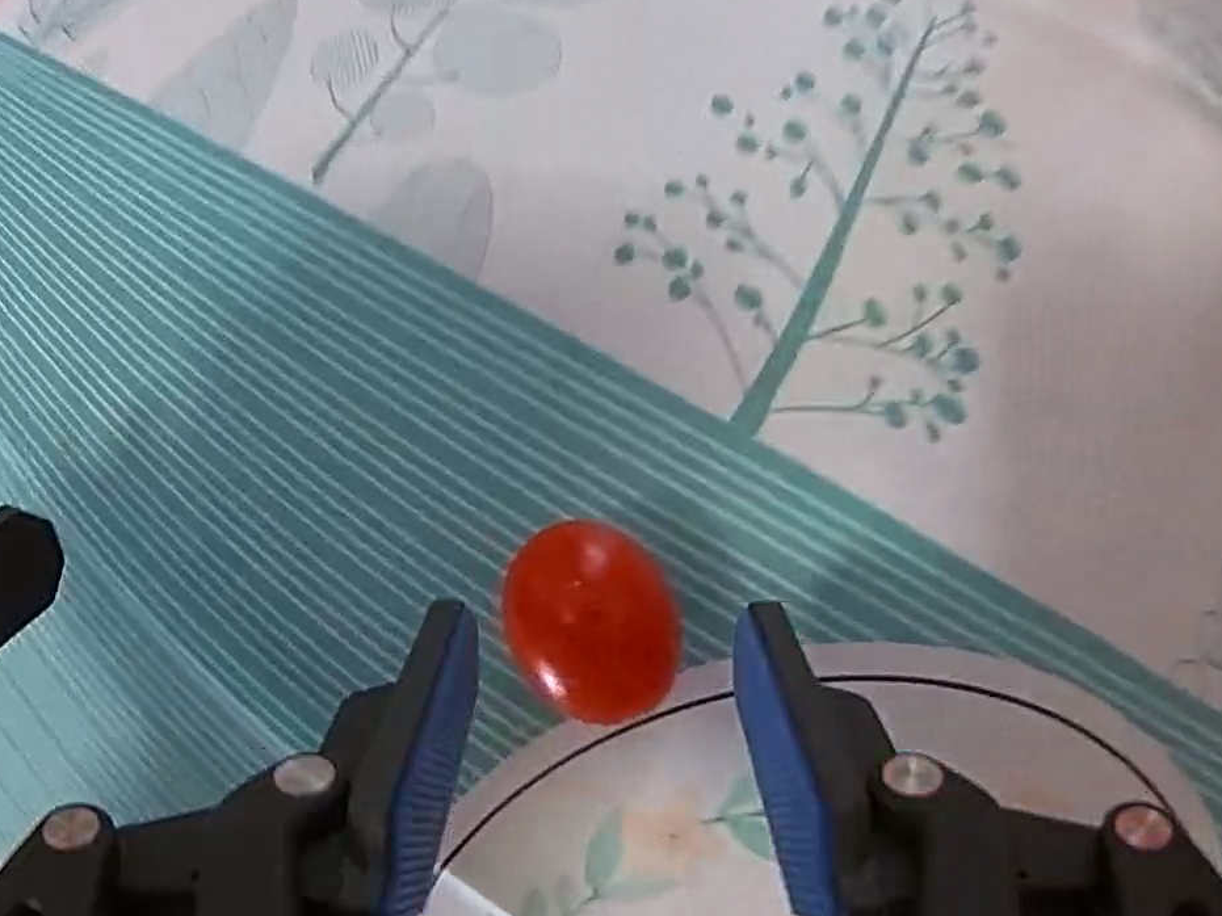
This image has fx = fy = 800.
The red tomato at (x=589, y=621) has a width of 0.03 metres.
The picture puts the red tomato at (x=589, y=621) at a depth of 0.13 metres.
